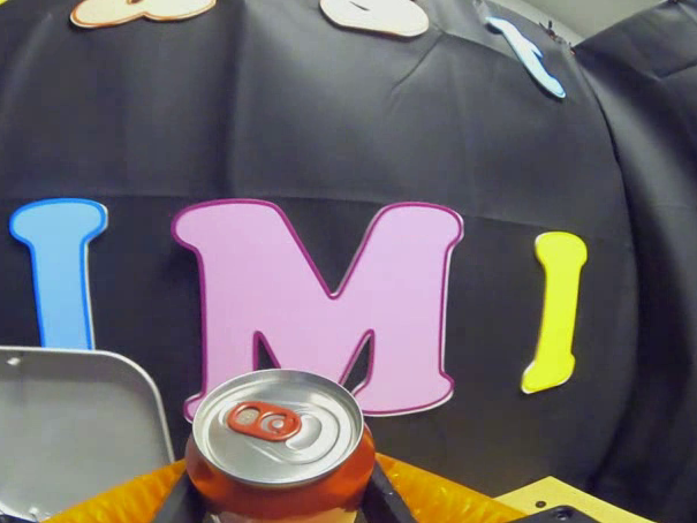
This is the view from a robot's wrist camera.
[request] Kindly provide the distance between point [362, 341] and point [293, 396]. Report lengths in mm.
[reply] 325
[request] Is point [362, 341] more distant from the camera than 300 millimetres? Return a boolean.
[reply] True
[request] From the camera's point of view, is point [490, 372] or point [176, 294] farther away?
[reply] point [490, 372]
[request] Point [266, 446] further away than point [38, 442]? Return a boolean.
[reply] False
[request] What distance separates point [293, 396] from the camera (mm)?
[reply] 109
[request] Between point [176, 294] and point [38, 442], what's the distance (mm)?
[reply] 241
